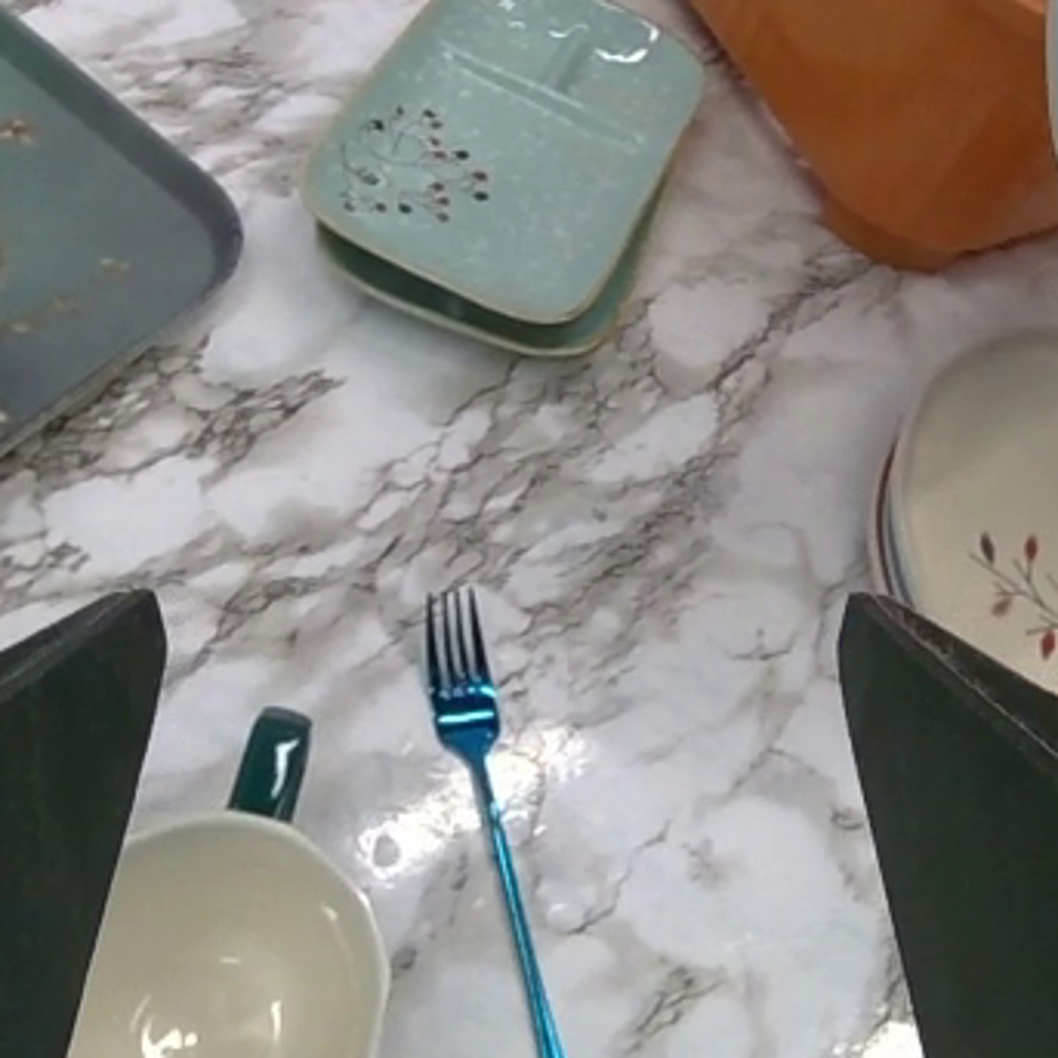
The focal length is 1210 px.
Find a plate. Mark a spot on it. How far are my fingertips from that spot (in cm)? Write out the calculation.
Where the fingertips would meet: pixel (499, 623), depth ~ 14.9 cm
Plate: pixel (498, 161), depth ~ 54.5 cm
Forward = object depth - fingertip depth = 54.5 - 14.9 = 39.6 cm
Right of the fingertips ~ -1.8 cm
Down from the fingertips ~ -15.8 cm
Total distance = sqrt(forward**2 + right**2 + down**2) = sqrt(39.6**2 + (-1.8)**2 + (-15.8)**2) = 42.7 cm
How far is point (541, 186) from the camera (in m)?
0.543
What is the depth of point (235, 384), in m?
0.486
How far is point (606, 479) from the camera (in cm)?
50.5
